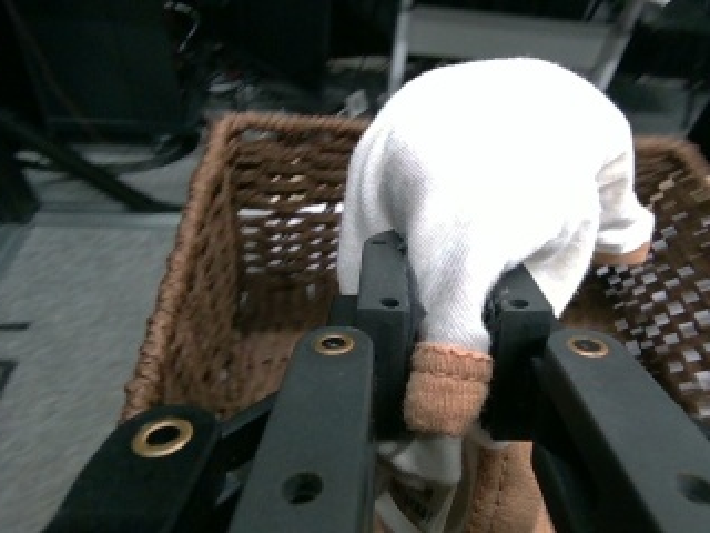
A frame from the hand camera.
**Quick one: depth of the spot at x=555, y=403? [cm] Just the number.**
6.9

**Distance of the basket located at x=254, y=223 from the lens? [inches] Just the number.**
11.1

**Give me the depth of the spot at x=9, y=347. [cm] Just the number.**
97.8

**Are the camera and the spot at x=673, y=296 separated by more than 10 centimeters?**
yep

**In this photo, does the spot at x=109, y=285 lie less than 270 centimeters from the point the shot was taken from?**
yep

